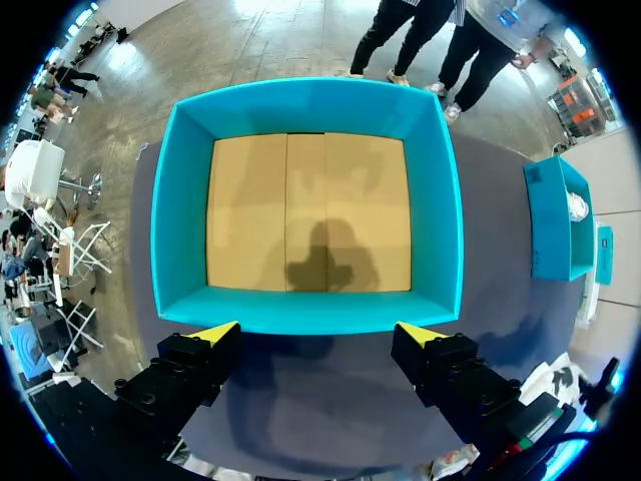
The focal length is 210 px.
what is distance of the spot at (x=266, y=153) to the camera
[A] 12.4 cm
[B] 33.6 cm
[C] 20.4 cm
B
Who is nearer to the camera, the spot at (x=150, y=260) or the spot at (x=167, y=111)?
[A] the spot at (x=167, y=111)
[B] the spot at (x=150, y=260)
B
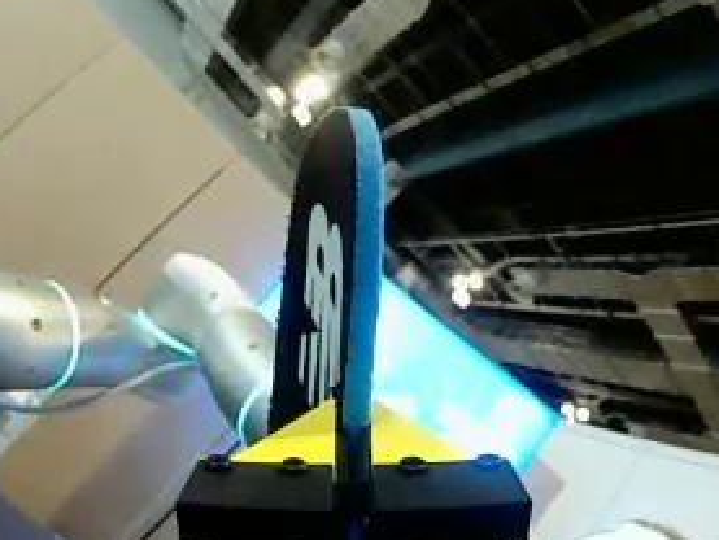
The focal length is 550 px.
what is distance of the spot at (x=144, y=6) to the camera
[A] 746.2 cm
[B] 397.8 cm
A
Who is nearer to the camera, the spot at (x=393, y=385) or the spot at (x=673, y=284)?
[A] the spot at (x=673, y=284)
[B] the spot at (x=393, y=385)
B
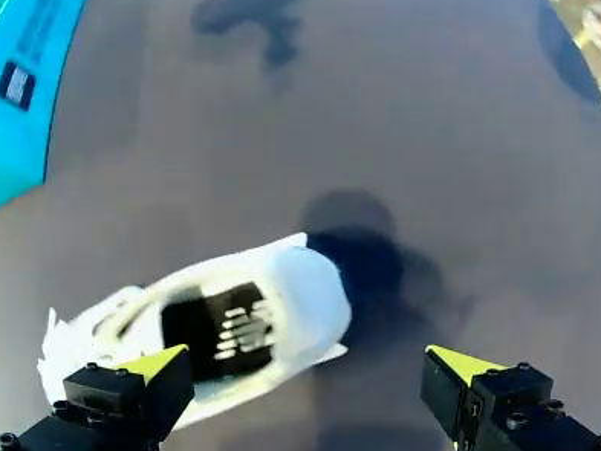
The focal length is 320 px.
what is distance of the spot at (x=74, y=239) to the camera
[A] 27.0 cm
[B] 40.1 cm
[C] 59.3 cm
A
Who is nearer to the camera, the spot at (x=456, y=213) or the spot at (x=262, y=81)?
[A] the spot at (x=262, y=81)
[B] the spot at (x=456, y=213)
B
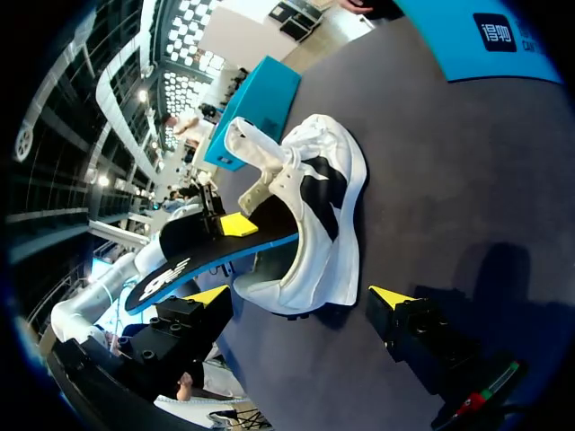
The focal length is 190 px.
what is distance of the spot at (x=285, y=211) to the camera
[A] 10.0 cm
[B] 4.6 cm
[C] 47.1 cm
[D] 21.7 cm
D
Who is nearer to the camera, the spot at (x=352, y=194) or the spot at (x=287, y=199)?
[A] the spot at (x=352, y=194)
[B] the spot at (x=287, y=199)
B
